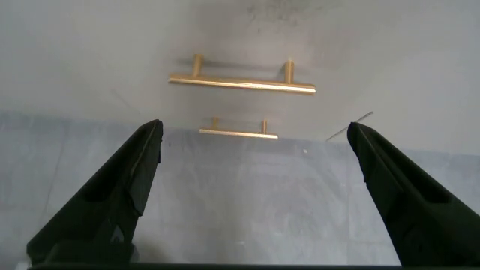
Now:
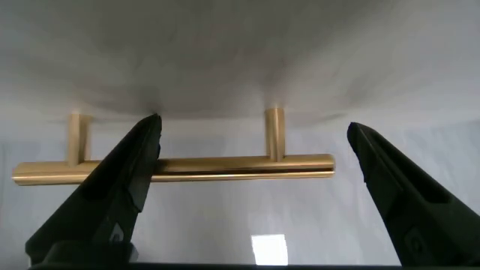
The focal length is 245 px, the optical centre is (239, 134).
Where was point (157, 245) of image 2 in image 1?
[176, 243]
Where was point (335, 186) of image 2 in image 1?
[333, 215]
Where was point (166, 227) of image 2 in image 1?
[186, 228]
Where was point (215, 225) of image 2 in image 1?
[228, 233]
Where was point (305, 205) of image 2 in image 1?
[306, 228]
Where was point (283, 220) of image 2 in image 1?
[286, 238]
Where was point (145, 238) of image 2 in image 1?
[168, 235]
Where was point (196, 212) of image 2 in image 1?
[213, 219]
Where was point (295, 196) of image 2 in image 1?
[298, 218]
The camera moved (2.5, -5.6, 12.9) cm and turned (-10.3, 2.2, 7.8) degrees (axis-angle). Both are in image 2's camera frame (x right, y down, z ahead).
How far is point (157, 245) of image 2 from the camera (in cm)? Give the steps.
Same point in image 1: (176, 243)
Lens distortion: small
Corrected for the turn = (176, 243) rotated by (10.3, -2.2, -7.8) degrees = (182, 202)
Parallax in y = 202 - 245 = -43 px
Pixels from centre = 202 - 134 = 68 px
Depth = (focal length * move down - pixels from centre * move ahead) / parallax = (245 * (-5.6) - 68 * 12.9) / (-43) = (-1372 - 877.2) / (-43) = -2249.2 / (-43) = 52.3 cm
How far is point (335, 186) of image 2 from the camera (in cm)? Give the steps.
Same point in image 1: (333, 215)
Lens distortion: small
Corrected for the turn = (333, 215) rotated by (10.3, -2.2, -7.8) degrees = (326, 156)
Parallax in y = 156 - 186 = -30 px
Pixels from centre = 156 - 134 = 22 px
Depth = (focal length * move down - pixels from centre * move ahead) / parallax = (245 * (-5.6) - 22 * 12.9) / (-30) = (-1372 - 283.8) / (-30) = -1655.8 / (-30) = 55.2 cm
